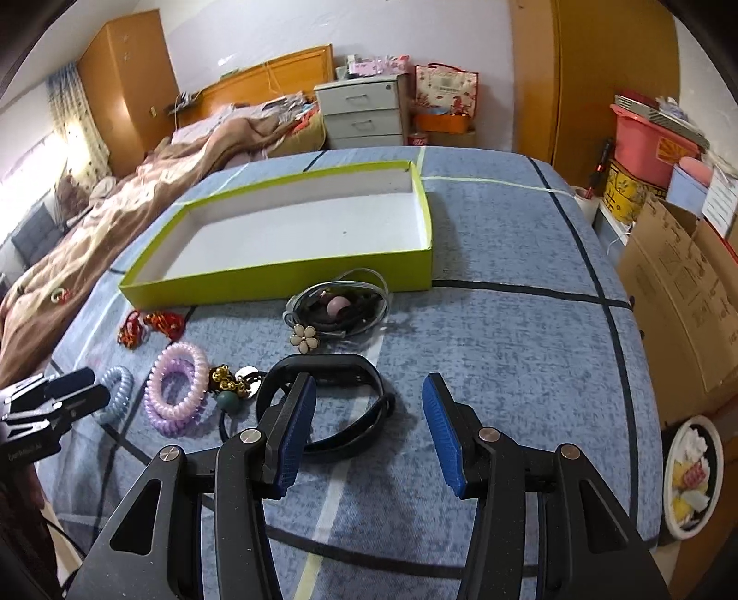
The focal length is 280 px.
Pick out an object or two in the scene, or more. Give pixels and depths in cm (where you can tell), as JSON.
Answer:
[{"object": "gold bead charm", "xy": [226, 376], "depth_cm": 14.2}, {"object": "trash bin", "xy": [692, 476]}, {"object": "flower", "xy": [305, 342], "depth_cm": 15.5}, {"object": "box", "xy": [277, 275], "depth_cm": 17.0}, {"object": "black wristband", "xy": [342, 360], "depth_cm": 13.6}]

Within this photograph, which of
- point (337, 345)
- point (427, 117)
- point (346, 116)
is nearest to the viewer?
point (337, 345)

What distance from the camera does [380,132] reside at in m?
1.166

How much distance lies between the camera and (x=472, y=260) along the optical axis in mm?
191

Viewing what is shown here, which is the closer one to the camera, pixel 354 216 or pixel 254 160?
pixel 354 216

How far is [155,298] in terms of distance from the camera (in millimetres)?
194

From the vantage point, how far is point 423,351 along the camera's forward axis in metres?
0.150

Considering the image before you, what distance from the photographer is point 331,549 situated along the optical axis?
0.291 feet

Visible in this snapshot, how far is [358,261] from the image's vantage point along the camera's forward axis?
6.29 inches

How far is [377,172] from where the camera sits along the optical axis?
25.9 cm

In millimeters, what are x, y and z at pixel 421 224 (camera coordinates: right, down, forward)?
(43, -69, 218)

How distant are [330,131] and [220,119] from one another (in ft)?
2.789

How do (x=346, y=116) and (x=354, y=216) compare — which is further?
(x=346, y=116)

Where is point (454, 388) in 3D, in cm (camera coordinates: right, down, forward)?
(4.3, 3.9, 13.3)

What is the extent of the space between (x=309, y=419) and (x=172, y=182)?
98.1 centimetres

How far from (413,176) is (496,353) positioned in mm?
185

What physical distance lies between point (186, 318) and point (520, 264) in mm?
258

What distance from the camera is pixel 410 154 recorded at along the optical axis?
33.7 cm
